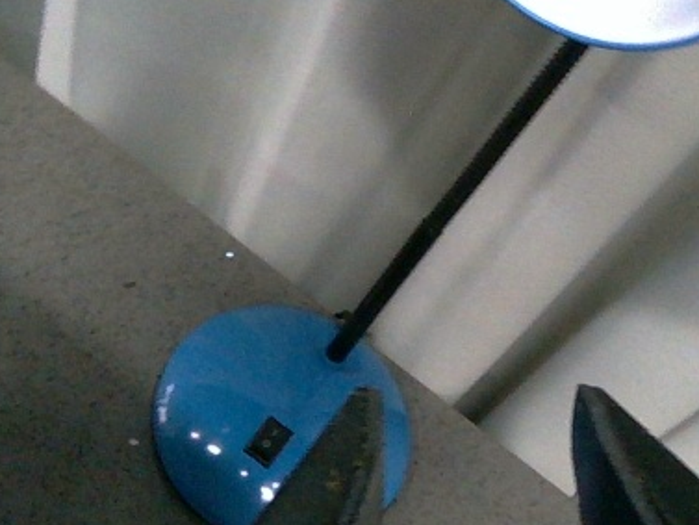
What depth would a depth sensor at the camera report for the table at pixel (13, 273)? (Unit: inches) Approximately 15.8 in.
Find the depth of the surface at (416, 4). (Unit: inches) Approximately 13.9 in.
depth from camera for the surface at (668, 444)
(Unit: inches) Approximately 15.3 in.
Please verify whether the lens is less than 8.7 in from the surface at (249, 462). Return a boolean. False
